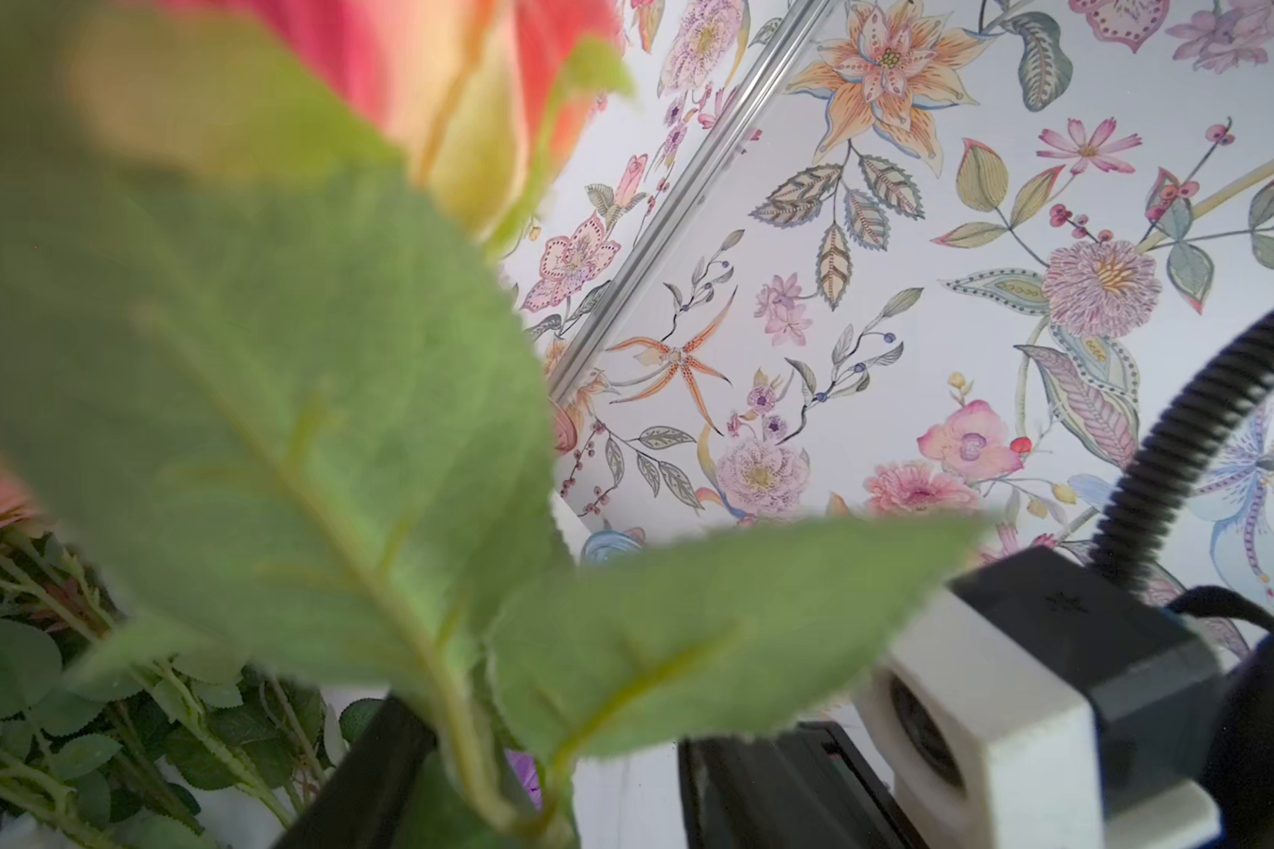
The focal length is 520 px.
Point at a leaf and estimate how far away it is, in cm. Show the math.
Location: (1046, 71)
Endpoints: (1027, 12), (1053, 101)
Apparent size = sqrt((1053 - 1027)^2 + (101 - 12)^2) = 93 px
Real size: about 10.0 cm
Distance from the camera = focal length * real size / apparent size = 520 * 10.0 / 93 = 55.9 cm
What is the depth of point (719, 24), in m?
0.602
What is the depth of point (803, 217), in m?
0.704
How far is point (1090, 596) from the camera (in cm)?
9.2
